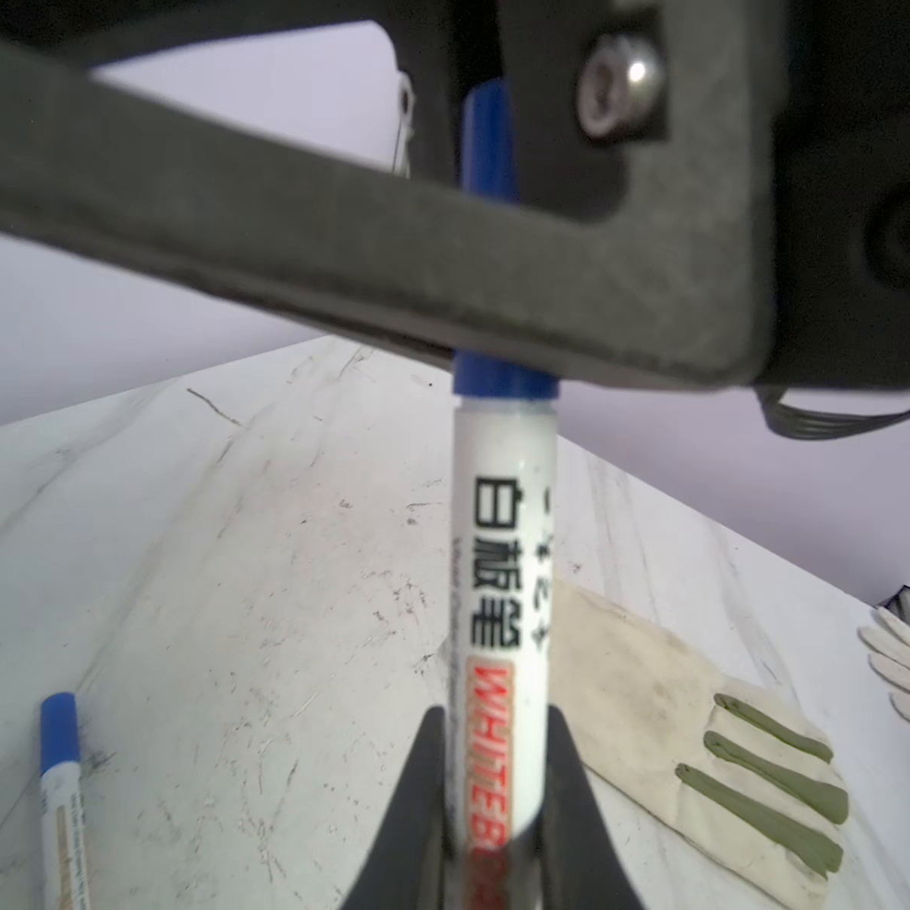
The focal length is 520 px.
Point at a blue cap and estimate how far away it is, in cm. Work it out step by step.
Pixel: (58, 708)
Edge pixels: (60, 693), (60, 763)
Span in the image = 763 - 693 = 70 px
Physical span ~ 3.0 cm
Depth = focal length * physical span / span in the image = 520 * 3.0 / 70 = 22.3 cm
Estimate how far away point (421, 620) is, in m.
0.35
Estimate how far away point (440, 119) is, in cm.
7.0
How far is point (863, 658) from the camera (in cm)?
45.6
